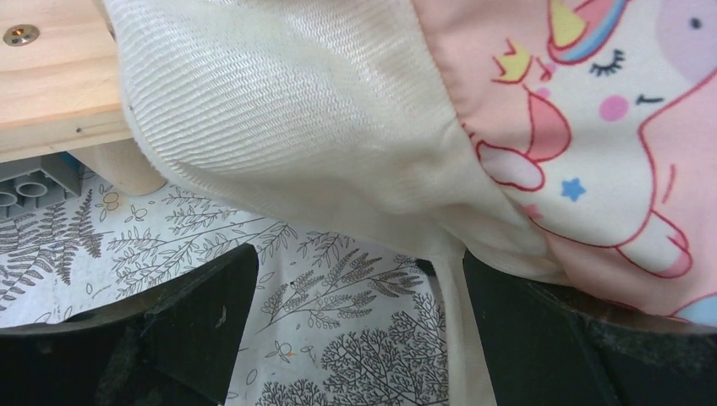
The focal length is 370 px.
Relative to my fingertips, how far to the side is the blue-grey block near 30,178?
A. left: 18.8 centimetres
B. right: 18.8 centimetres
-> A
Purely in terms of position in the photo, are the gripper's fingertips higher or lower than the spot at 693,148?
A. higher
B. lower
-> B
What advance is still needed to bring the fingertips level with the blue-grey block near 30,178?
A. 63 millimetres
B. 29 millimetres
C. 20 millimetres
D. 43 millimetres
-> A
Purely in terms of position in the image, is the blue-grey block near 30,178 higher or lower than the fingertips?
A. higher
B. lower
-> A
